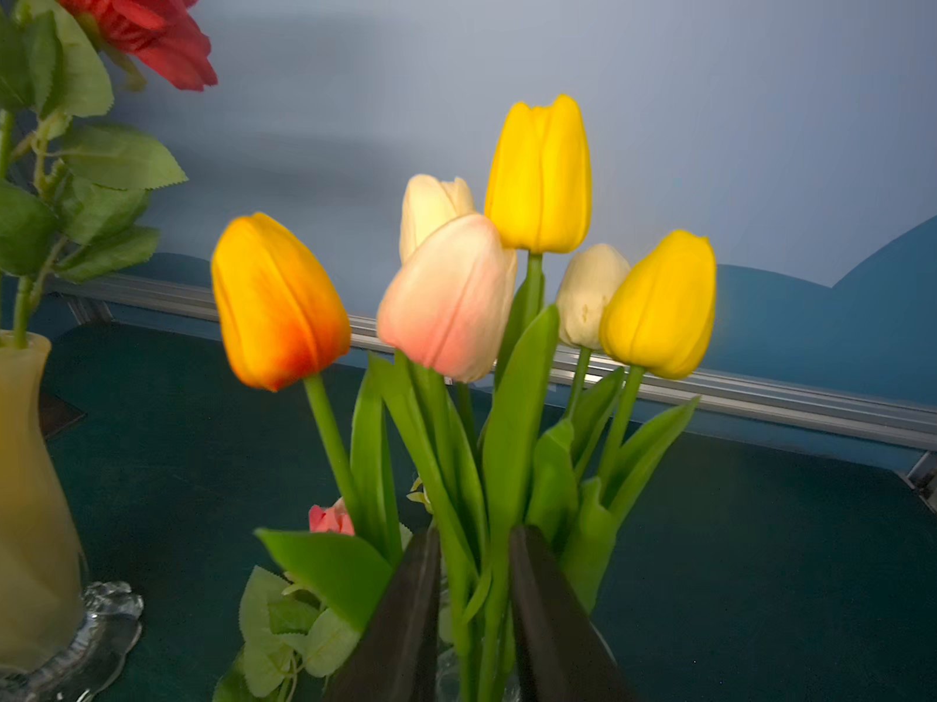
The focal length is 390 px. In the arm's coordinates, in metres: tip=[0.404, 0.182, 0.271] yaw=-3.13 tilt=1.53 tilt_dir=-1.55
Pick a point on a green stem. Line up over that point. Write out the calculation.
Green stem: pixel (636, 371)
Where the gripper would land: below the image
Error right in the image ≈ 0.062 m
Error up in the image ≈ 0.063 m
Image right, in the arm's axes = (cos(yaw), sin(yaw)) = (cos(-3.13), sin(-3.13)) = (-1.000, -0.012)
Image up, in the arm's axes = (-sin(yaw), cos(yaw)) = (0.012, -1.000)
Move = error right × image right + error up × image up = 0.062 × (-1.000, -0.012) + 0.063 × (0.012, -1.000) = (-0.061, -0.064) m
New position = tip + move = (0.404, 0.182) + (-0.061, -0.064) = (0.343, 0.118) m
Distance to move = √((-0.061)² + (-0.064)²) = 0.088 m
Lined up before moving (within 0.02 m)? 0.088 ≥ 0.02, so no
